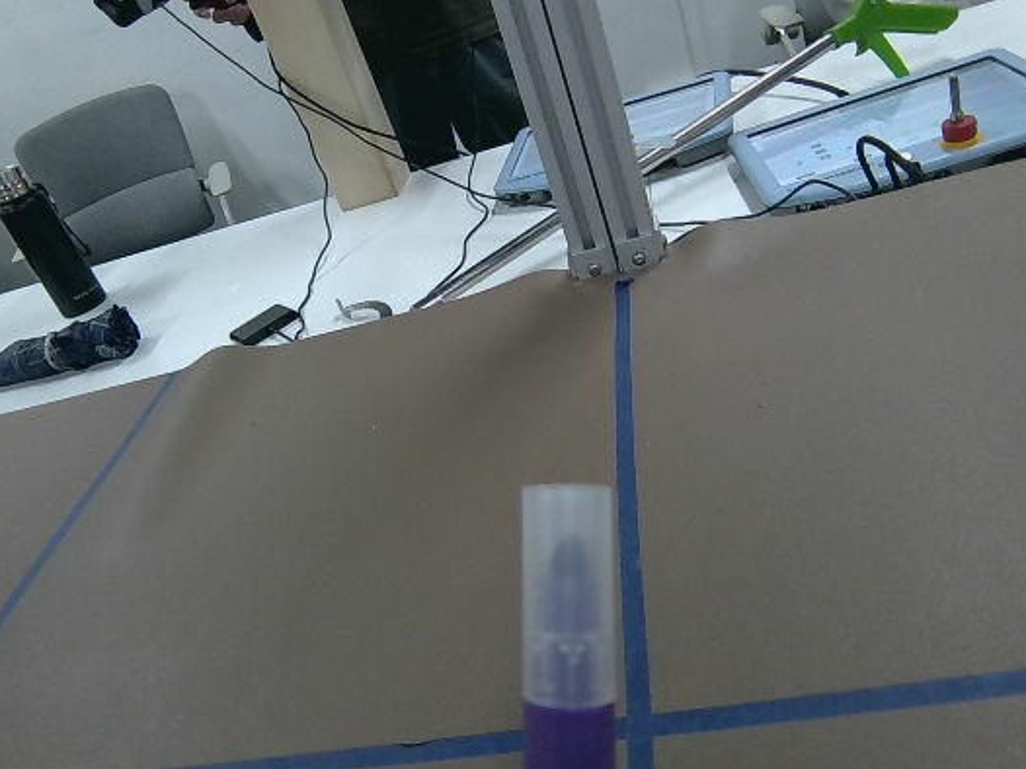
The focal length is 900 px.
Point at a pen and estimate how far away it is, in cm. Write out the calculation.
Location: (570, 672)
Opposite edges: (523, 654), (617, 654)
Apparent size = 617 - 523 = 94 px
True size ≈ 1.5 cm
Distance = focal length · true size / apparent size = 900 · 1.5 / 94 = 14.4 cm
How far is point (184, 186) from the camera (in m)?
2.506
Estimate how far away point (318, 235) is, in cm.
130.5
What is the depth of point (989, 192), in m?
0.585
